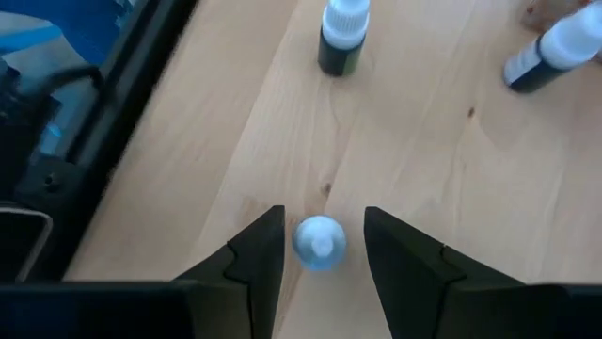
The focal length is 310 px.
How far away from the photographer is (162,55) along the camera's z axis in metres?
0.153

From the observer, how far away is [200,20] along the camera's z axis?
155 mm

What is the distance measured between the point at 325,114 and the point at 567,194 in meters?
0.112

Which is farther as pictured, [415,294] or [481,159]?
[481,159]

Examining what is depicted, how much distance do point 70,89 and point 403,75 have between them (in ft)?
0.498

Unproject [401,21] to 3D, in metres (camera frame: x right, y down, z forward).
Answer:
(0.051, -0.073, 0.151)

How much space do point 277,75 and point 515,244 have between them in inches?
5.13

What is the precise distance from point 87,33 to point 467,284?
0.192 meters

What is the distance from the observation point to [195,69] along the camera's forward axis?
14.9 cm

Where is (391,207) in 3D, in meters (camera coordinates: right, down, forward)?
(0.040, 0.017, 0.134)

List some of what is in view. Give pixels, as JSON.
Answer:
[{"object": "white cap", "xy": [320, 239]}]

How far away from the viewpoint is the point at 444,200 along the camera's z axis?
0.440 ft

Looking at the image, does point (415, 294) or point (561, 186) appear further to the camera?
point (561, 186)

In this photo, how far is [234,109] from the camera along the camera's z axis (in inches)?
5.69

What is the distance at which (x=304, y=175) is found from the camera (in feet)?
0.451

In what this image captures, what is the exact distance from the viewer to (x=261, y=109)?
14.4 centimetres

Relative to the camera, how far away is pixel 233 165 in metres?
0.139

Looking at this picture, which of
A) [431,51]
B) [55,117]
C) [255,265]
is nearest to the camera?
[255,265]
